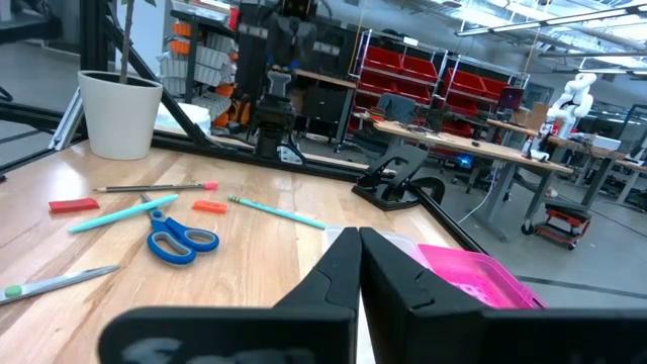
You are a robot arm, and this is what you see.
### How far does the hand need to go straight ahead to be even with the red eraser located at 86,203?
28.8 centimeters

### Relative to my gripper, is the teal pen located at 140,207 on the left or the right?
left

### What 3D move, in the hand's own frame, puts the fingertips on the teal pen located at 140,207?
26.0 centimeters left, then 12.8 centimeters down, then 30.1 centimeters forward

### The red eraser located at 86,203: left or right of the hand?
left

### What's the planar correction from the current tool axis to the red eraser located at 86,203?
32.1 centimeters left, then 11.6 centimeters down

